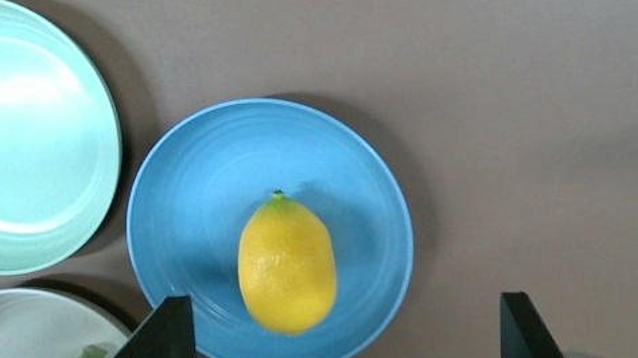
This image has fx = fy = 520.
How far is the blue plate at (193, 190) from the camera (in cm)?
35.2
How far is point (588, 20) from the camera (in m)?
0.34
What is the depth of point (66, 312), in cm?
39.0
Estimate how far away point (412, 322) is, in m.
0.38
